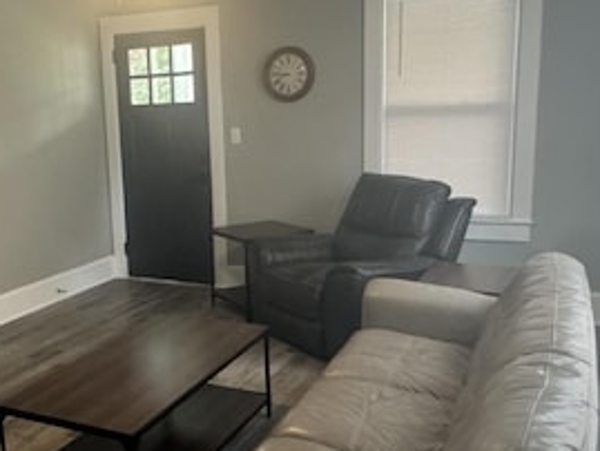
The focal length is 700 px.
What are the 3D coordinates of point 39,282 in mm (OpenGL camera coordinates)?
(-1976, -427, -5046)

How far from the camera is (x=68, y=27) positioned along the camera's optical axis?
5281mm

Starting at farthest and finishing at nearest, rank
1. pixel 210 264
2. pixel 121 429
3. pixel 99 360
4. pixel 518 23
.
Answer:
1. pixel 210 264
2. pixel 518 23
3. pixel 99 360
4. pixel 121 429

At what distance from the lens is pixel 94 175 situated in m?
5.66

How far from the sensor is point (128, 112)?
5.67 metres

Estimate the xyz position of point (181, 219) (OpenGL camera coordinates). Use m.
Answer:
(-0.98, 0.04, -5.67)

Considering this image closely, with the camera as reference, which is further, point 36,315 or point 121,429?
point 36,315

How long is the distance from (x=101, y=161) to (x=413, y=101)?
8.30 feet

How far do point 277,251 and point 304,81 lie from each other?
1332 mm

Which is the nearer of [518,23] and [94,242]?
[518,23]

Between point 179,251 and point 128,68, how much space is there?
1.54 m

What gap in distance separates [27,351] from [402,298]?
7.80ft

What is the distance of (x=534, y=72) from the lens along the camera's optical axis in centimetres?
466

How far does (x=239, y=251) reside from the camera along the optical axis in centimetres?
556

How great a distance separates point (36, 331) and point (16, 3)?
230 cm

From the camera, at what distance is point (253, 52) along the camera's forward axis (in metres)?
5.26

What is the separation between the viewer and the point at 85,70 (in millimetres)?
5500

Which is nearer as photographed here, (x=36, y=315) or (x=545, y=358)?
(x=545, y=358)

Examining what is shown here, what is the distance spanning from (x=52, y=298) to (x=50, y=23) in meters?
2.06

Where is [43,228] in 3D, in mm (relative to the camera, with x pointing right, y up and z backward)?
(-1953, -23, -5097)

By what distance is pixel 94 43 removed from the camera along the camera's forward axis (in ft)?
18.3

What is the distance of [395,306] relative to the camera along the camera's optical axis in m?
3.21

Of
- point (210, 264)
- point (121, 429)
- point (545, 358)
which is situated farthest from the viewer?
point (210, 264)
